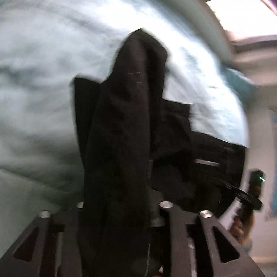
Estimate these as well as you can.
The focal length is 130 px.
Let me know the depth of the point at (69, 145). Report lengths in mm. Its depth is about 169 mm.
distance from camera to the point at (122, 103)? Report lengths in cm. About 8.5 cm.
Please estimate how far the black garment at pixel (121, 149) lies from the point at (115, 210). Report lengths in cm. About 3.6 cm apart.
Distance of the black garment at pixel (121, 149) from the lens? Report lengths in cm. Around 7.7 cm.
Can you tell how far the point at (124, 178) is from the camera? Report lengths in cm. Estimated at 7.2 cm.
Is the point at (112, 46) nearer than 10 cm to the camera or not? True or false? false
